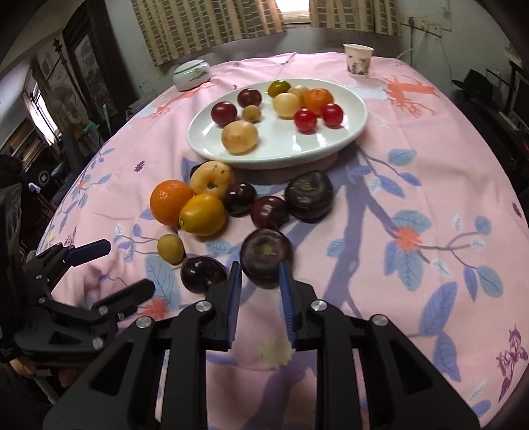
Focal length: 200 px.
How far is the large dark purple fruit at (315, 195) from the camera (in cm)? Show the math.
Actual size ≈ 4.3 cm
Opposite edges: (286, 204), (333, 190)
Apparent size = √((333 − 286)² + (204 − 190)²) = 49 px
Distance = focal length × actual size ÷ apparent size = 200 × 4.3 ÷ 49 = 17.6 cm
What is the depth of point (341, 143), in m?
0.180
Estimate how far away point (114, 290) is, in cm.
15.8
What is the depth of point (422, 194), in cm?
16.0
